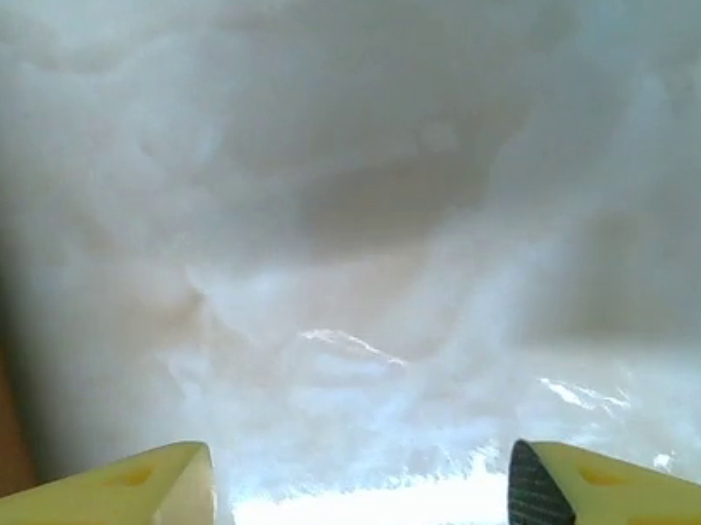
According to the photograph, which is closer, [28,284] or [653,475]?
[653,475]

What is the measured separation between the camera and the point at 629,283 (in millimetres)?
106

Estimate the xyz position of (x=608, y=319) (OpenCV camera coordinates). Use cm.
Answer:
(4.1, 0.9, 10.8)

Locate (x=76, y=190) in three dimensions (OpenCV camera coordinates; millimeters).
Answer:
(-51, -14, 126)

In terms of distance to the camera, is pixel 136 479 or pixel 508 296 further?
pixel 508 296

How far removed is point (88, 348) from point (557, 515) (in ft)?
0.317

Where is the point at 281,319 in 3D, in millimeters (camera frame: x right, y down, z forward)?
(-12, 10, 123)

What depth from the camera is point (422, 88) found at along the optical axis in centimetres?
10.5

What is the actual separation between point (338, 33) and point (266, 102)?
0.055 ft

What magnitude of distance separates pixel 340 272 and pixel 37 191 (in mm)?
61

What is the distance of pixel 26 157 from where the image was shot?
4.98 inches

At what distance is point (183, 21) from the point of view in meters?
0.111

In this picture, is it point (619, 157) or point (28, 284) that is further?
point (28, 284)

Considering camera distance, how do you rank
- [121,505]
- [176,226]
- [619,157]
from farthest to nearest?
1. [176,226]
2. [619,157]
3. [121,505]

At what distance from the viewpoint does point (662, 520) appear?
7.2 centimetres

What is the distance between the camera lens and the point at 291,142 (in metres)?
0.113

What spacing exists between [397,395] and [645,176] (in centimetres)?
5.6

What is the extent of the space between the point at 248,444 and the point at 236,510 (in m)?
0.016

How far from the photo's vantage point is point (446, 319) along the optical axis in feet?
0.378

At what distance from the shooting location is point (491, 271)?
11.1 centimetres

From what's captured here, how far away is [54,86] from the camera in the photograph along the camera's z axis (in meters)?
0.121

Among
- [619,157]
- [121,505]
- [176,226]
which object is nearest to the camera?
[121,505]

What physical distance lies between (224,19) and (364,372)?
0.065 metres
